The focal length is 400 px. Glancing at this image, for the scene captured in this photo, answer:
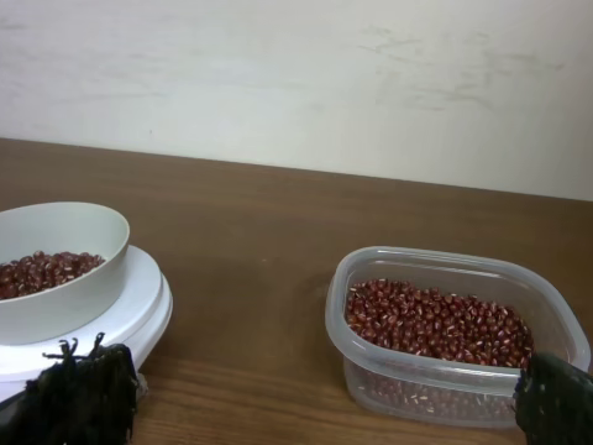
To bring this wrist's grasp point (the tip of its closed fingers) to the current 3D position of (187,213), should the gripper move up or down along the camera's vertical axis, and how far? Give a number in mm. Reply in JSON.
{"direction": "up", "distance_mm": 46}

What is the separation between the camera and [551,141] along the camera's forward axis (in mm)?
539

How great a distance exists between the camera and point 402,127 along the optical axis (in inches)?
22.50

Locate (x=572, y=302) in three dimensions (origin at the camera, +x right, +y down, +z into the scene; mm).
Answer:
(272, 79, 370)

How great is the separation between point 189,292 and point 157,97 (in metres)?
0.367

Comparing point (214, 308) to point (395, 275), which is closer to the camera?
point (395, 275)

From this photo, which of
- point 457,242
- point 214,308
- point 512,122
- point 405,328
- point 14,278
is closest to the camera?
point 405,328

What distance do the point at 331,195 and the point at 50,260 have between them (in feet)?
1.104

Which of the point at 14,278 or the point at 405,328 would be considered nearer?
the point at 405,328

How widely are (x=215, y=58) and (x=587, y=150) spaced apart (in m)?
0.546

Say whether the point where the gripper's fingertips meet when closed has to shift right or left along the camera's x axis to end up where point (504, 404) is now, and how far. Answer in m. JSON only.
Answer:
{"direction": "right", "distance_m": 0.119}

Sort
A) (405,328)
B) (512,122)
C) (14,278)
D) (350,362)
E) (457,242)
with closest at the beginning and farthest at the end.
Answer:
(350,362), (405,328), (14,278), (457,242), (512,122)

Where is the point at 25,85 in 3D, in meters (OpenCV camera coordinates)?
(-0.415, -0.210, 0.652)

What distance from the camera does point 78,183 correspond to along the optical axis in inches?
22.12

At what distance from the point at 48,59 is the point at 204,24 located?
252 mm

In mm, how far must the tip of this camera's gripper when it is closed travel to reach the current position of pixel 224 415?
206

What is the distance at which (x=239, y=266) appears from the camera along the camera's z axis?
0.411m

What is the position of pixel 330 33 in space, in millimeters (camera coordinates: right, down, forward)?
(46, -251, 531)

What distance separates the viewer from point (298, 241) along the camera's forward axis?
1.491 ft

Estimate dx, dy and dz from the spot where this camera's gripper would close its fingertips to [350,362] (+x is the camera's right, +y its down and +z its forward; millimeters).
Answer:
(26, 53, 155)

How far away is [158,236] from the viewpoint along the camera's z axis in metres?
0.455

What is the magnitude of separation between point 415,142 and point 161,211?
0.362 meters

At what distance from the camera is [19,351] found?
0.864 ft

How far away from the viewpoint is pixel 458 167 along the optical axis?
1.914ft

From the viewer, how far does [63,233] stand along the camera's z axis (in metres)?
0.338

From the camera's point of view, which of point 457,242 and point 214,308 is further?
point 457,242

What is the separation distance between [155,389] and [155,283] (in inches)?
3.14
